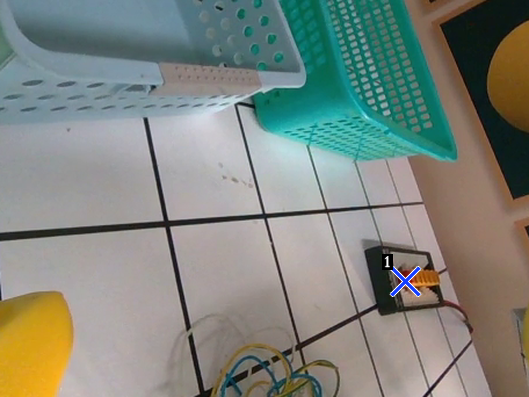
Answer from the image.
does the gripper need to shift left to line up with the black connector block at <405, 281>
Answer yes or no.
No

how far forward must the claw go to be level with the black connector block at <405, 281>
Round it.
30 centimeters

